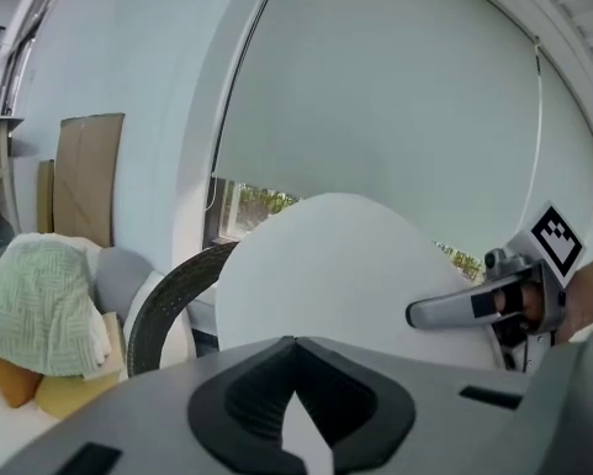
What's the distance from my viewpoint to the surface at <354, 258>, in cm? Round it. Roughly 19 centimetres from the viewpoint.
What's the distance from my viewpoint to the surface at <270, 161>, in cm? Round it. Roughly 78 centimetres from the viewpoint.
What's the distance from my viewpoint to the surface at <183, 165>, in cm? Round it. Roughly 60 centimetres from the viewpoint.
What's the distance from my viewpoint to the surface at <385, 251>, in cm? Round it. Roughly 19 centimetres from the viewpoint.
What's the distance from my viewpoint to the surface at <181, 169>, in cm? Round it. Roughly 60 centimetres from the viewpoint.
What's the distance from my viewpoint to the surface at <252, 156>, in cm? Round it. Roughly 77 centimetres from the viewpoint.
